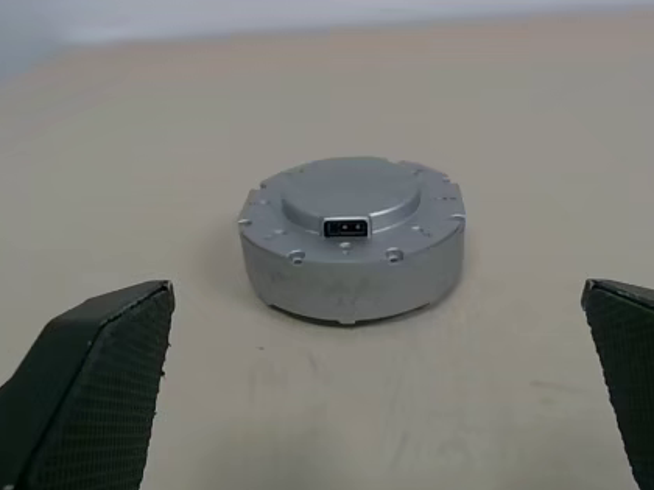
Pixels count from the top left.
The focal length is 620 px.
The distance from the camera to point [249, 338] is 0.221 m.
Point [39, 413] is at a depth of 0.061 m.
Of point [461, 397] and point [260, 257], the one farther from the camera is point [260, 257].
